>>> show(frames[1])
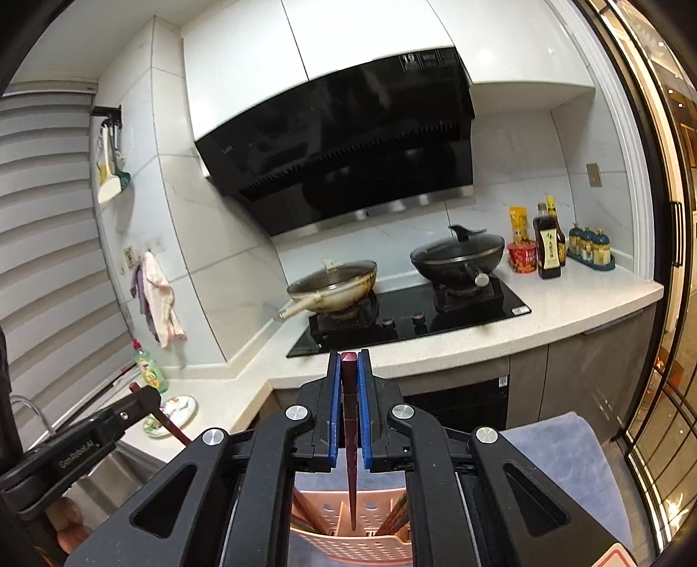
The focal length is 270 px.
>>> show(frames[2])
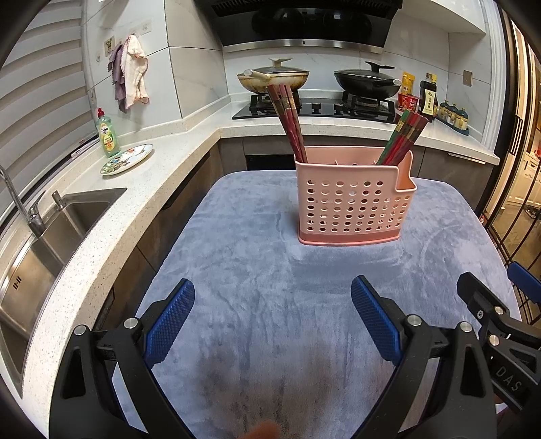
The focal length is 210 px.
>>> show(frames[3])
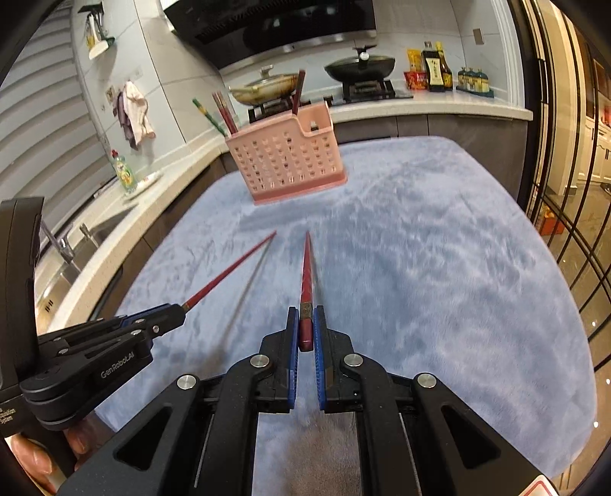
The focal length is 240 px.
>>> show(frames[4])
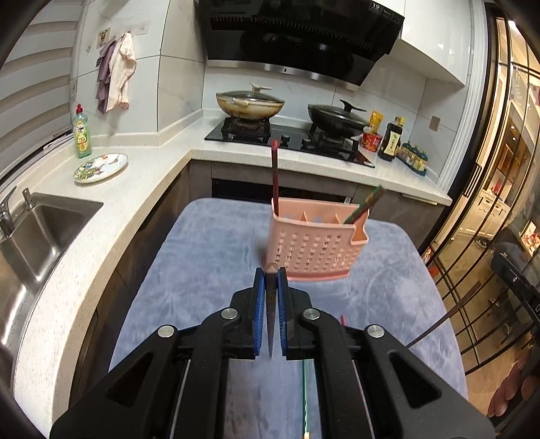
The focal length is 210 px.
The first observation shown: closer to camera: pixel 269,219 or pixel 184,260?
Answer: Between pixel 184,260 and pixel 269,219, the nearer to the camera turns out to be pixel 184,260.
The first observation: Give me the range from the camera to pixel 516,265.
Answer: Measured from the camera, pixel 516,265 is 91.2cm away.
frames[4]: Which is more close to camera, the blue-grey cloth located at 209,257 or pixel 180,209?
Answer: Looking at the blue-grey cloth located at 209,257 and pixel 180,209, the camera sits closer to the blue-grey cloth located at 209,257.
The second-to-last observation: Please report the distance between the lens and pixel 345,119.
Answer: The distance between the lens and pixel 345,119 is 70.7cm.
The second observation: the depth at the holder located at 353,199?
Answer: Looking through the camera, the holder located at 353,199 is about 26.8cm away.
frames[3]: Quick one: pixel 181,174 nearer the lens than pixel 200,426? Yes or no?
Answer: No.
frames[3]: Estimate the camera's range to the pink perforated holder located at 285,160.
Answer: In camera coordinates, the pink perforated holder located at 285,160 has a depth of 38.3cm.
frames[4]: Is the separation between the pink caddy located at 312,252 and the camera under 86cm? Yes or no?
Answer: Yes.
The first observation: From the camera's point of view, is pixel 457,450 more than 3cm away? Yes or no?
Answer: Yes.
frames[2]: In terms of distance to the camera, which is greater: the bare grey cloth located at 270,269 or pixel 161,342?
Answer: Of the bare grey cloth located at 270,269 and pixel 161,342, the more distant from the viewpoint is the bare grey cloth located at 270,269.
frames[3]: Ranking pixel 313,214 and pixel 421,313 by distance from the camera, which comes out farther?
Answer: Of pixel 313,214 and pixel 421,313, the more remote from the camera is pixel 313,214.
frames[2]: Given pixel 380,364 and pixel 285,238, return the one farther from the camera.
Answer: Between pixel 380,364 and pixel 285,238, the more distant from the lens is pixel 285,238.
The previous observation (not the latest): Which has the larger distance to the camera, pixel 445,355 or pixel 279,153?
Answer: Of pixel 445,355 and pixel 279,153, the camera is farther from pixel 279,153.
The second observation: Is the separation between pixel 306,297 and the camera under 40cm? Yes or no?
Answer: Yes.
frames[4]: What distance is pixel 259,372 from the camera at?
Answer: The estimated depth of pixel 259,372 from the camera is 24.8cm.
